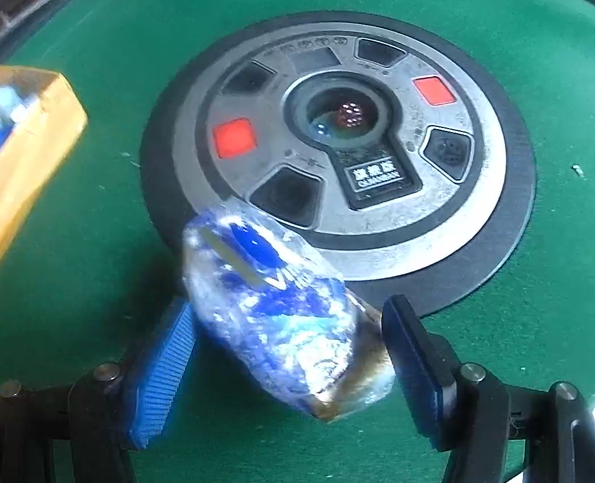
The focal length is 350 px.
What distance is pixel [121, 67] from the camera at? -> From the viewpoint of this photo, pixel [121, 67] is 218 millimetres away.
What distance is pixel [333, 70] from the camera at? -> From the viewpoint of this photo, pixel [333, 70] is 197 millimetres away.
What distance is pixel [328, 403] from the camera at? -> From the viewpoint of this photo, pixel [328, 403] is 104 millimetres away.
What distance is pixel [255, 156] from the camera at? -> From the viewpoint of this photo, pixel [255, 156] is 173 millimetres away.
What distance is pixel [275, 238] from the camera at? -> From the viewpoint of this photo, pixel [275, 238] is 123 millimetres away.
